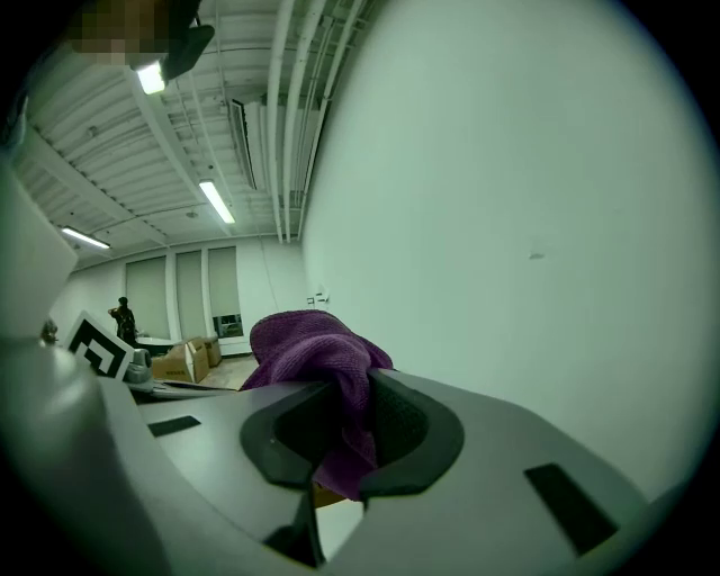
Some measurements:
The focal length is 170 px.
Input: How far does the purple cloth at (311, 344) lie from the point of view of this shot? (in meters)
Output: Approximately 0.09 m
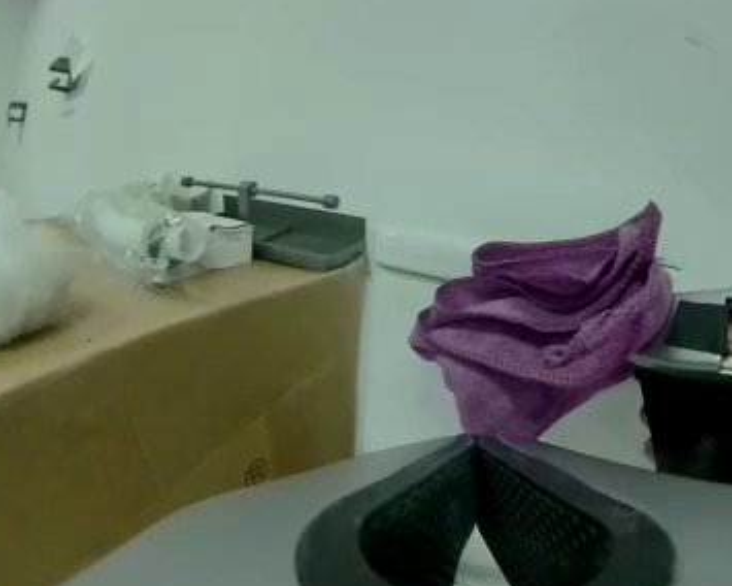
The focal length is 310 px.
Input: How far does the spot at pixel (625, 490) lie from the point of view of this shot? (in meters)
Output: Approximately 0.05 m
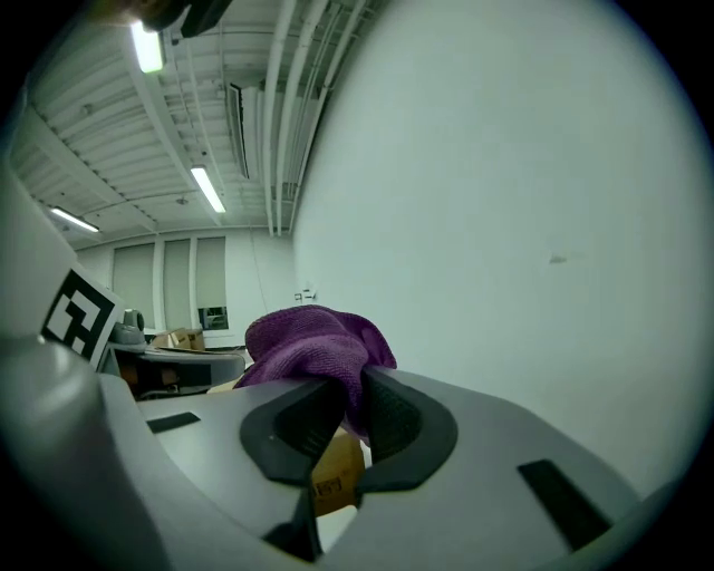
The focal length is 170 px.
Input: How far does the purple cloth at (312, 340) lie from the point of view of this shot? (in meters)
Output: Approximately 0.09 m
